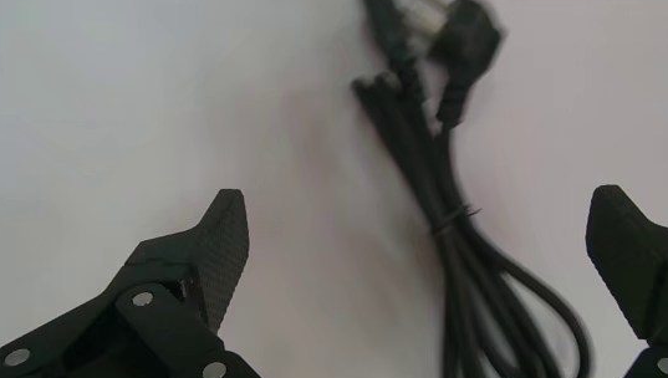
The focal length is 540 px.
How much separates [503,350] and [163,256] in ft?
0.519

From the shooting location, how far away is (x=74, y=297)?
212 millimetres

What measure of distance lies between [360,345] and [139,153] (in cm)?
12.0

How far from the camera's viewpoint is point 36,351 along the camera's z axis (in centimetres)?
9.6

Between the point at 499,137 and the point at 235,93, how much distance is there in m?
0.127

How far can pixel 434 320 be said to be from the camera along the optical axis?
237 millimetres

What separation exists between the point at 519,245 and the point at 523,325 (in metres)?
0.045

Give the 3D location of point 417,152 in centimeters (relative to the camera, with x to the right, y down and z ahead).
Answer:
(3.6, -1.6, 23.0)

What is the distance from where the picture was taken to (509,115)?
26.5 cm

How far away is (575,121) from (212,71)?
18.2 centimetres

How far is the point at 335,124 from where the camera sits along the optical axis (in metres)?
0.247

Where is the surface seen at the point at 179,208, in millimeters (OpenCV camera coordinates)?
(-62, 8, 227)

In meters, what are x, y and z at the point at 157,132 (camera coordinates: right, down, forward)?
(-0.072, -0.024, 0.231)

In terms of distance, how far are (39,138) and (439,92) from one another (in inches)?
6.66

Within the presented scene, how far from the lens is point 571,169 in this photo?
0.265 meters

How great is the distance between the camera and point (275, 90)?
0.245 m

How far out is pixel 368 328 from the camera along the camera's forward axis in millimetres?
230

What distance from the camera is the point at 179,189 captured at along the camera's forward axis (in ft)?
0.749
